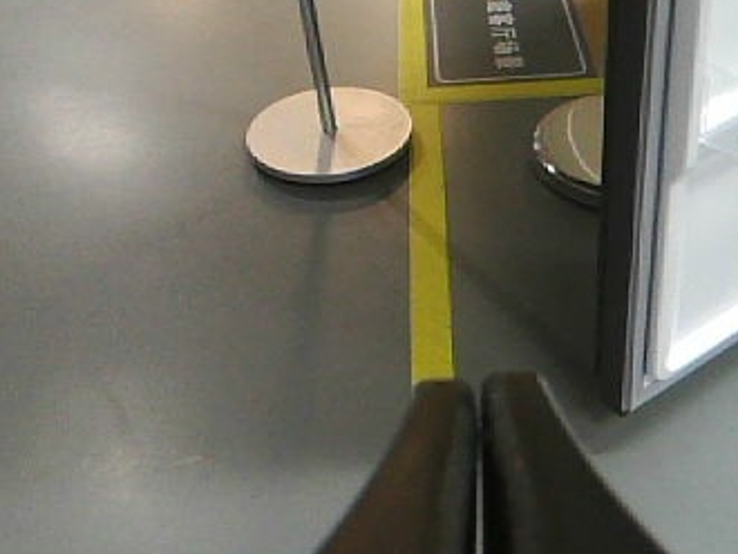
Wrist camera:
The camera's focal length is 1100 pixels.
[INFO] pixel (121, 392) distance from lens: 1.4 m
[INFO] pixel (443, 30) z-depth: 2.1 m
[INFO] camera range to pixel (683, 546): 1.2 m
